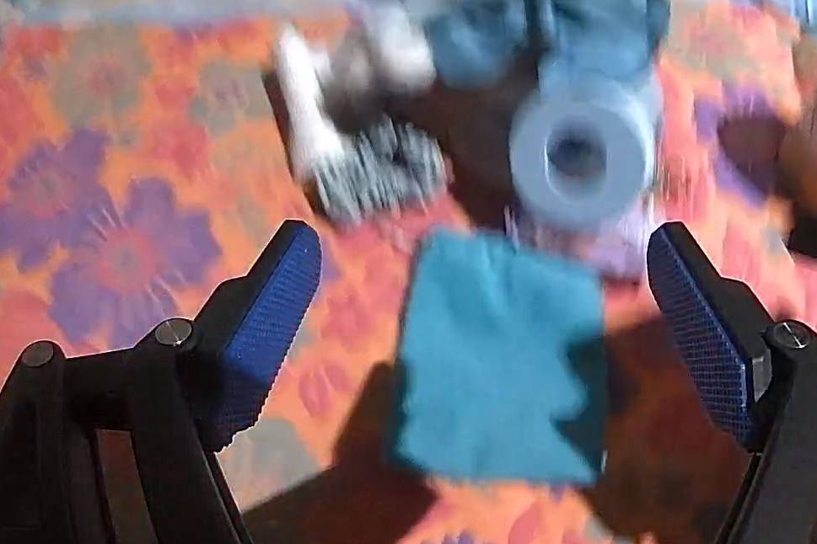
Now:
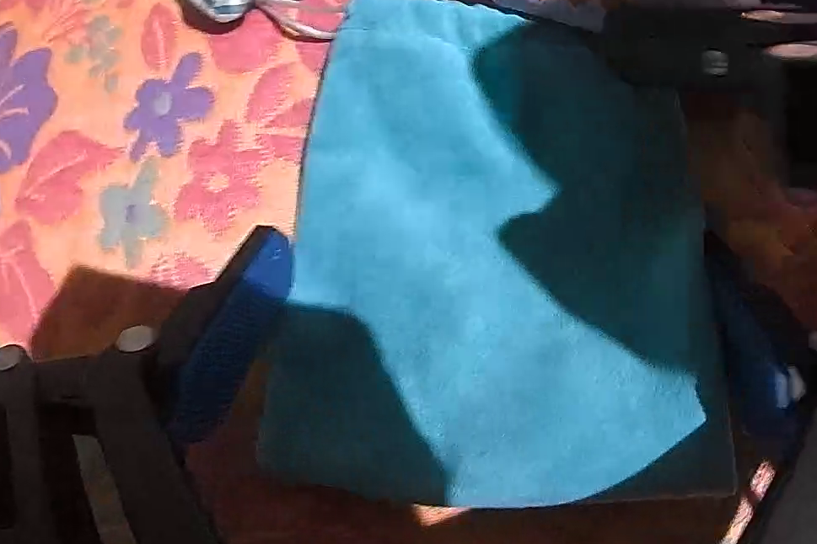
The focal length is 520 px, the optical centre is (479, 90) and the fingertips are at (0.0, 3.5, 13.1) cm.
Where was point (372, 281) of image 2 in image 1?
[435, 380]
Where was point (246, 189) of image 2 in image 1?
[366, 329]
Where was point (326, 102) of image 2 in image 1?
[413, 286]
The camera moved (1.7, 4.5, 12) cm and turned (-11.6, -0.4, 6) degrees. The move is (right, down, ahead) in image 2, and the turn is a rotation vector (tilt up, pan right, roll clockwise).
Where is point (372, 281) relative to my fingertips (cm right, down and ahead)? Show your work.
Match in image 1: (435, 380)
Lens distortion: large, but it mostly cancels out here
Corrected for the turn = (435, 380) rotated by (11.6, 0.4, -6) degrees = (465, 257)
Parallax in x = 465 - 372 = 93 px
Pixels from centre = 465 - 479 = -14 px
Depth = (focal length · move right - pixels from centre · move ahead) / parallax = (520 · 1.7 - (-14) · 12) / 93 = (884 - (-168)) / 93 = 1052 / 93 = 11.3 cm
Right of the camera ≈ -2.5 cm
Down from the camera ≈ 4.4 cm
Offset = (right, down, depth) - fingertips = (-2.5, 4.4, 11.3) - (0.0, 3.5, 13.1) = (-2.5, 0.9, -1.8) cm
Would closing now pinch that exact spot? maybe
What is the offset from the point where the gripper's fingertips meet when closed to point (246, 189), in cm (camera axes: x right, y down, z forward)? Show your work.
Match in image 1: (366, 329)
Lens distortion: large, but it mostly cancels out here
Corrected for the turn = (366, 329) rotated by (11.6, 0.4, -6) degrees = (396, 220)
Parallax in x = 396 - 246 = 150 px
Pixels from centre = 396 - 479 = -83 px
Depth = (focal length · move right - pixels from centre · move ahead) / parallax = (520 · 1.7 - (-83) · 12) / 150 = (884 - (-996)) / 150 = 1880 / 150 = 12.5 cm
Right of the camera ≈ -6.1 cm
Down from the camera ≈ 2.6 cm
Offset = (right, down, depth) - fingertips = (-6.1, 2.6, 12.5) - (0.0, 3.5, 13.1) = (-6.1, -0.9, -0.6) cm
Would closing now pinch that exact spot? no
